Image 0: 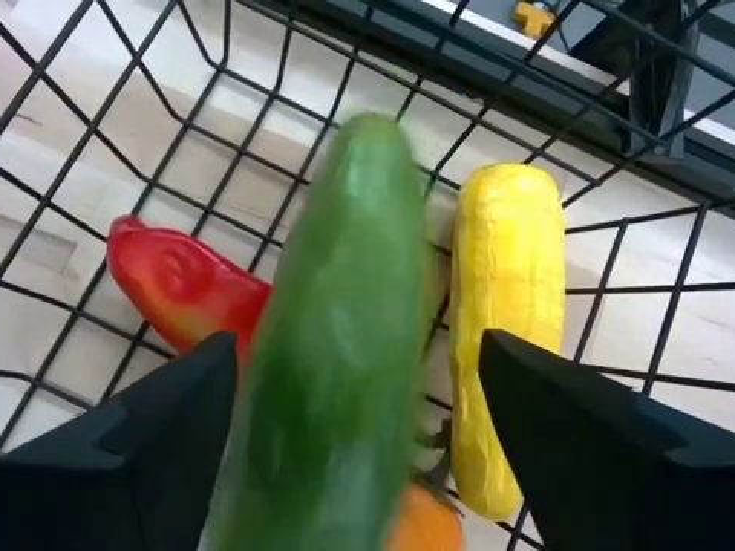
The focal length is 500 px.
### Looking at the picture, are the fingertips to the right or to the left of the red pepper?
Right.

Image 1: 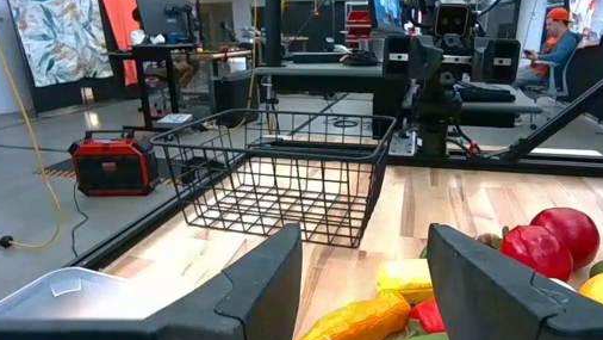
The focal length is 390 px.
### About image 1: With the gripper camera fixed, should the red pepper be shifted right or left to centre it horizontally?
Left.

